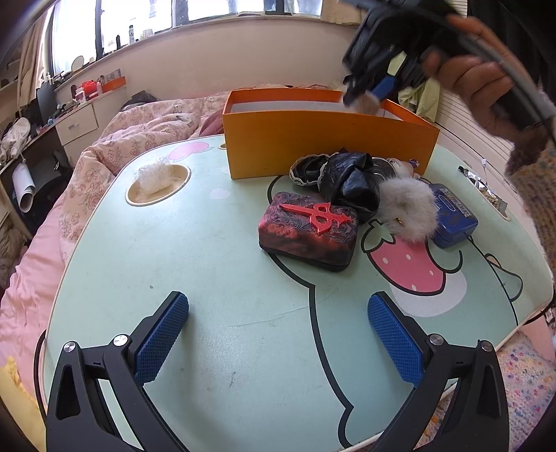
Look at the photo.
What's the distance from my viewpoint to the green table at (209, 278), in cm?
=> The depth is 12.6 centimeters.
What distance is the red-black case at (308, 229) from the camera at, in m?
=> I'd say 0.118 meters.
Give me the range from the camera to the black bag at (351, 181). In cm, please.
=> It's 12.9 centimeters away.
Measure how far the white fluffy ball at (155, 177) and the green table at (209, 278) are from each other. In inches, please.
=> Looks like 5.8 inches.
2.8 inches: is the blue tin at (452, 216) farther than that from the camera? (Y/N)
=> Y
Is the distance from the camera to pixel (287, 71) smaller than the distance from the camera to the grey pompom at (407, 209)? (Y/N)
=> N
